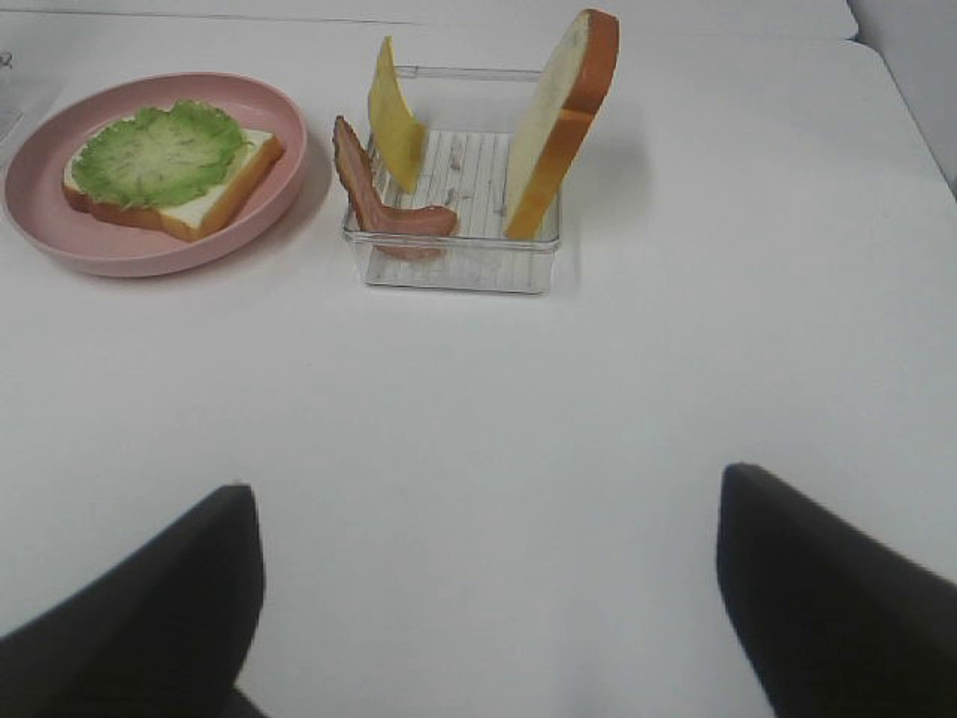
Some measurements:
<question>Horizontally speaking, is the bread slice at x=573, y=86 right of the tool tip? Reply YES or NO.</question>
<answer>YES.</answer>
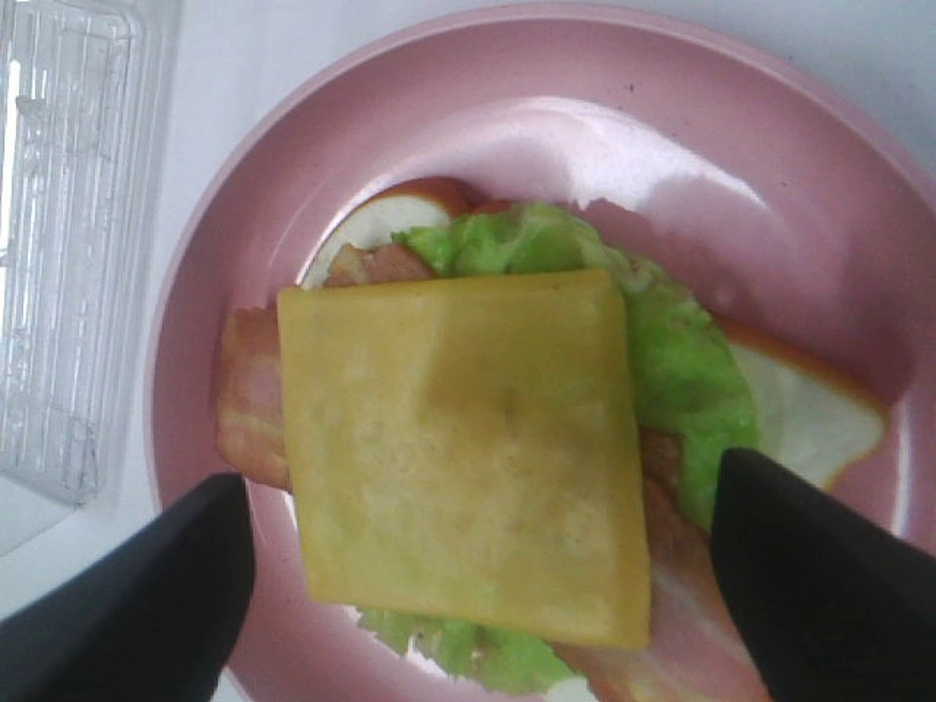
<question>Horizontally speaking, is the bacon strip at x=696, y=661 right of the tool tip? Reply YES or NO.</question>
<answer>YES.</answer>
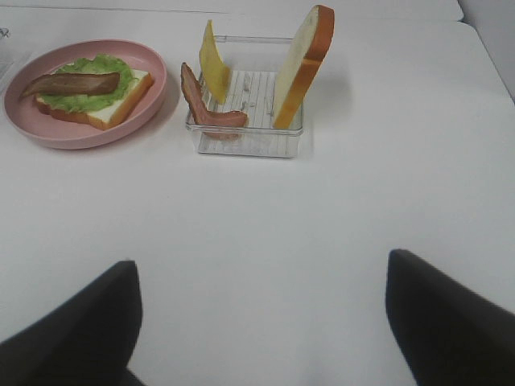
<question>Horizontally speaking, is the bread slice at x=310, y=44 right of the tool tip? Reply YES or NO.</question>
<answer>YES.</answer>
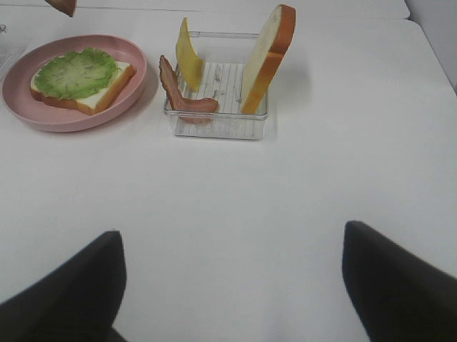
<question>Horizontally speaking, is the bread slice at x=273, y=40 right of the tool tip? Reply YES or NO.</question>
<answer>YES.</answer>
